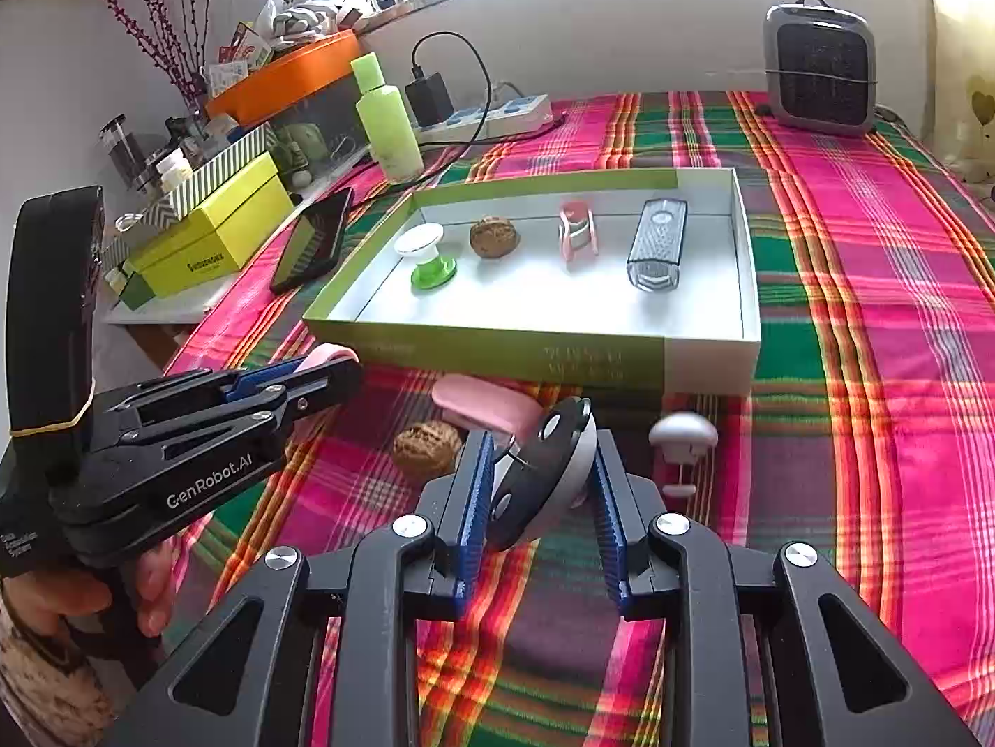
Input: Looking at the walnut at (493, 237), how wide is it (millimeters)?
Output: The walnut at (493, 237): about 30 mm.
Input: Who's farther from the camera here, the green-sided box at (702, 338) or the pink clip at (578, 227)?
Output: The pink clip sits farther back.
